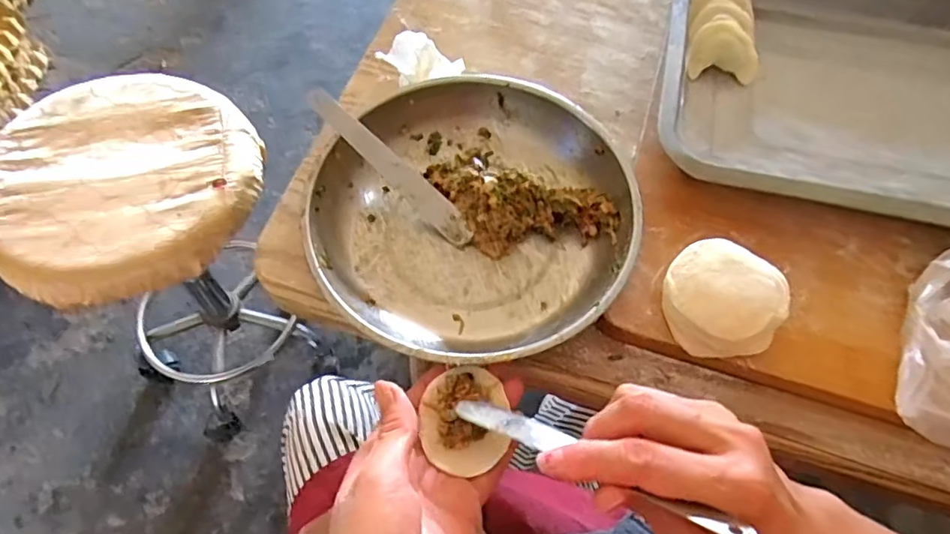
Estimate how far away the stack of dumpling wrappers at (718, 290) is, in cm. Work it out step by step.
Opposite edges: (661, 298), (791, 298)
Physical span ≈ 8.0 cm
Span in the image = 791 - 661 = 130 px
Focal length ≈ 570 px
Depth = focal length · physical span / span in the image = 570 · 8.0 / 130 = 35.1 cm
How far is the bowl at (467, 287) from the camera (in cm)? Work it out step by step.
Opposite edges: (301, 219), (642, 219)
Physical span ≈ 23.9 cm
Span in the image = 642 - 301 = 341 px
Depth = focal length · physical span / span in the image = 570 · 23.9 / 341 = 40.0 cm
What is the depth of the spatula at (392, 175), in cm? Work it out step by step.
Opposite edges: (312, 91), (468, 242)
Physical span ≈ 15.9 cm
Span in the image = √((468 - 312)² + (242 - 91)²) = 217 px
Depth = focal length · physical span / span in the image = 570 · 15.9 / 217 = 41.8 cm
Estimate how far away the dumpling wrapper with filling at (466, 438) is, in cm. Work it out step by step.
Opposite edges: (465, 365), (464, 478)
Physical span ≈ 6.6 cm
Span in the image = √((465 - 464)² + (478 - 365)²) = 113 px
Depth = focal length · physical span / span in the image = 570 · 6.6 / 113 = 33.3 cm
